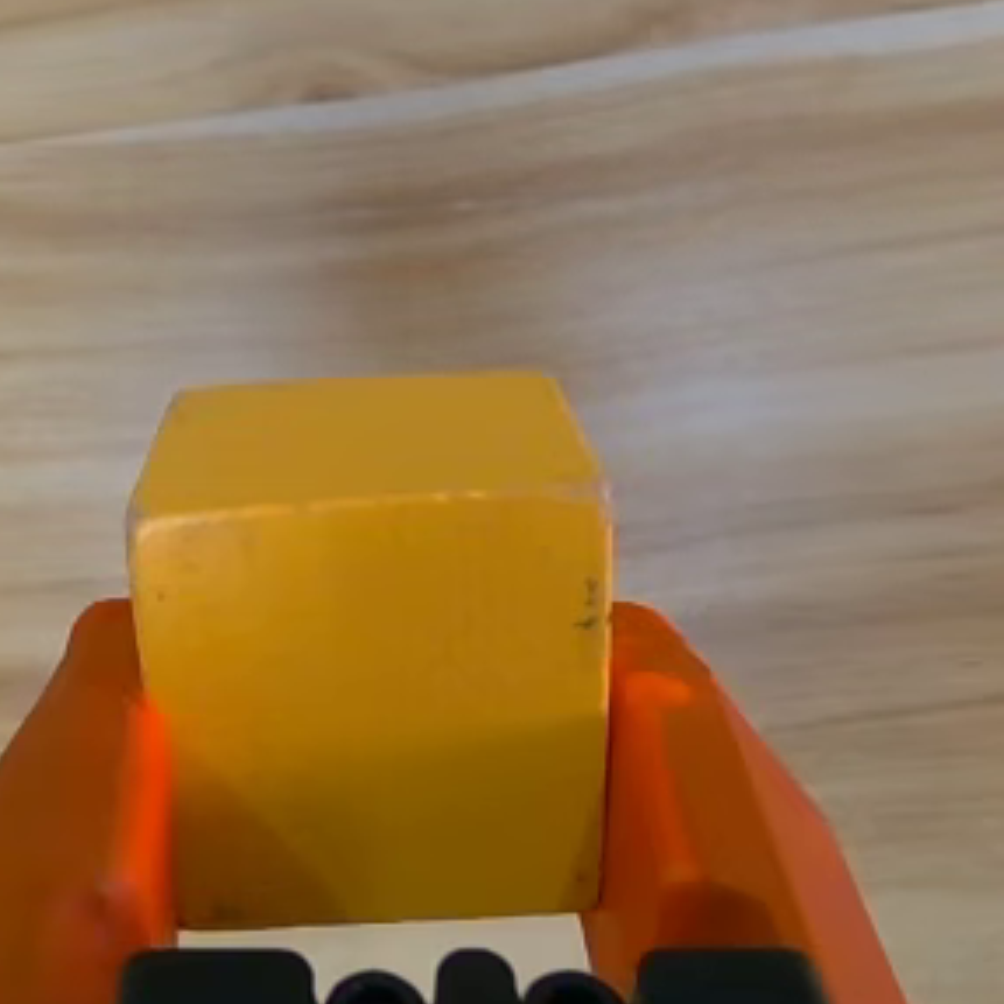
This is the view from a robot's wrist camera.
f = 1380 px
Set the gripper width for the plain yellow cube: how wide is it? It's about 4.1 centimetres across.
Guess how far the plain yellow cube is from the lens. The plain yellow cube sits about 11.6 centimetres away.
